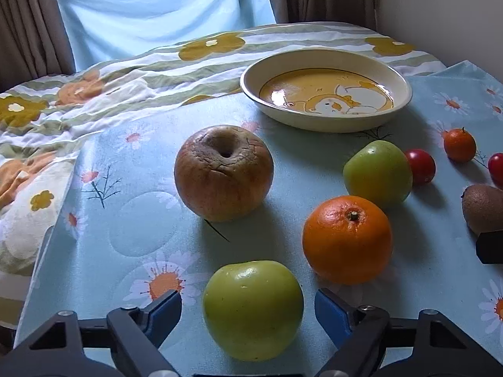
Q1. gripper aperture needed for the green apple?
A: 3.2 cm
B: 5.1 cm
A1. B

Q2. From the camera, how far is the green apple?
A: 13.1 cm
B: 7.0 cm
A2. A

